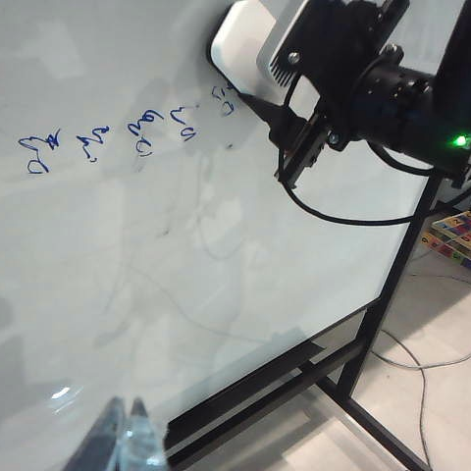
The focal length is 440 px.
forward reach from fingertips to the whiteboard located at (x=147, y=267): 0.369 metres
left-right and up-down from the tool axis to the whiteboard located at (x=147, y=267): left by 0.021 metres; down by 0.202 metres
